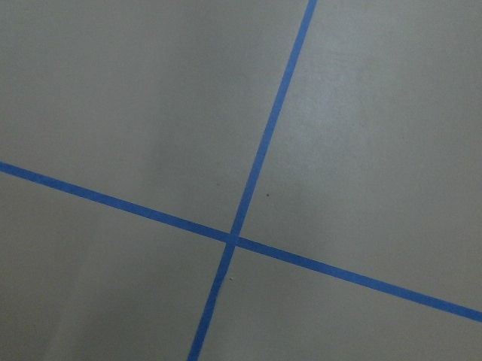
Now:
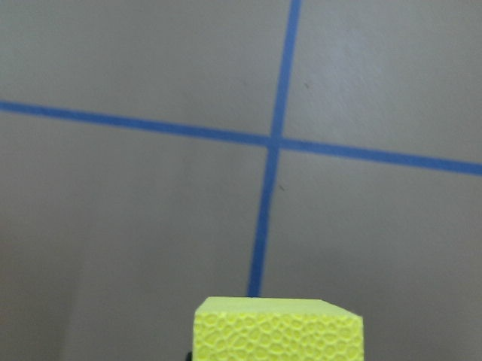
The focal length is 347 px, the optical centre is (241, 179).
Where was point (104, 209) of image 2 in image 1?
[71, 271]
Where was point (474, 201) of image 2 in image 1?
[367, 308]
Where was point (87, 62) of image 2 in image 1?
[72, 129]
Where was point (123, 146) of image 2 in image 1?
[94, 216]
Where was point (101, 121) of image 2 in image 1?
[78, 189]
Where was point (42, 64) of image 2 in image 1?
[30, 124]
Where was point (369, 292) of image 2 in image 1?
out of view
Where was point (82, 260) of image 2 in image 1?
[47, 313]
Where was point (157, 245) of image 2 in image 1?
[113, 309]
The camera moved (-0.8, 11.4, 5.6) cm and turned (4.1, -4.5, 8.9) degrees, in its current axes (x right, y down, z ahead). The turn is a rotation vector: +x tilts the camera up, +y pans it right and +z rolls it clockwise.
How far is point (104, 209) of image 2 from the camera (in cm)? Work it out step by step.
In image 1: (71, 271)
Lens distortion: small
Without the rotation = (71, 271) rotated by (-4.1, 4.5, -8.9) degrees = (118, 318)
Disparity in y = 318 - 209 = 109 px
Pixels from centre = 318 - 179 = 139 px
Depth = (focal length * move down - pixels from centre * move ahead) / disparity = (347 * 11.4 - 139 * 5.6) / 109 = (3955.8 - 778.4) / 109 = 3177.4 / 109 = 29.2 cm
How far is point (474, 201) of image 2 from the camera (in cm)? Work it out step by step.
In image 1: (367, 308)
Lens distortion: small
Without the rotation = (367, 308) rotated by (-4.1, 4.5, -8.9) degrees = (425, 317)
Disparity in y = 317 - 201 = 116 px
Pixels from centre = 317 - 179 = 138 px
Depth = (focal length * move down - pixels from centre * move ahead) / disparity = (347 * 11.4 - 138 * 5.6) / 116 = (3955.8 - 772.8) / 116 = 3183 / 116 = 27.4 cm
